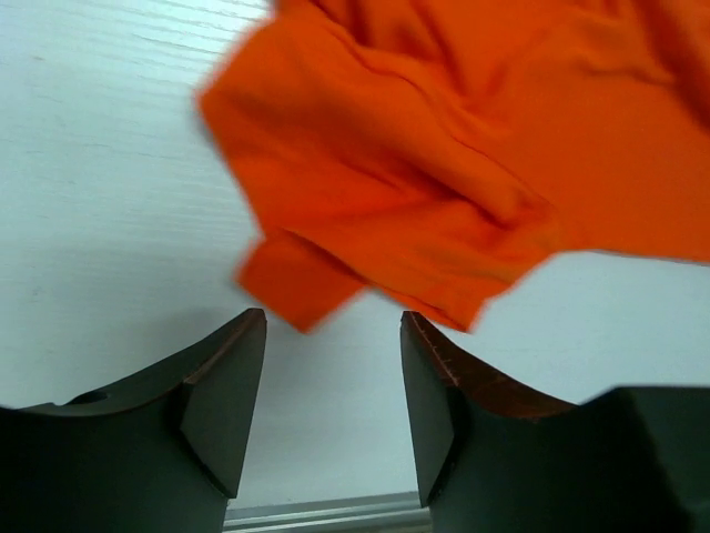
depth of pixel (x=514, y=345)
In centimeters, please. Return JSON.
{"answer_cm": 24.7}

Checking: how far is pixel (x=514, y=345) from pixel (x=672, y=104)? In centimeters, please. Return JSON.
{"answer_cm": 15.3}

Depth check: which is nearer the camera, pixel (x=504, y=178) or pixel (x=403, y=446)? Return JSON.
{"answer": "pixel (x=504, y=178)"}

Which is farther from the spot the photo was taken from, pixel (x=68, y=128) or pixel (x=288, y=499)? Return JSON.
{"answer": "pixel (x=288, y=499)"}

